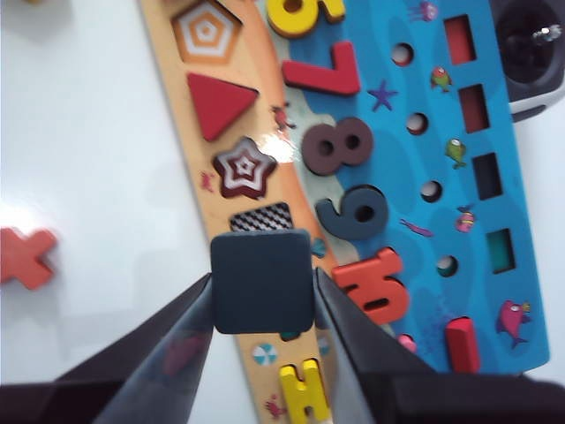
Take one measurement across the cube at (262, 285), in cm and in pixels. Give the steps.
Physical span ≈ 3.1 cm
Edges: (261, 232), (264, 332)
Apparent span = √((264 − 261)² + (332 − 232)²) = 100 px
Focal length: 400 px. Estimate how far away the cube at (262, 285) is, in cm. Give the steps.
Depth = focal length × physical span ÷ apparent span = 400 × 3.1 ÷ 100 = 12.4 cm
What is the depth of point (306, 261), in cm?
12.1
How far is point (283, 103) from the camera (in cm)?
20.8
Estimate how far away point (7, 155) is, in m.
0.19
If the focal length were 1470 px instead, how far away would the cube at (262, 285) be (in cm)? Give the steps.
Depth = focal length × physical span ÷ apparent span = 1470 × 3.1 ÷ 100 = 45.6 cm
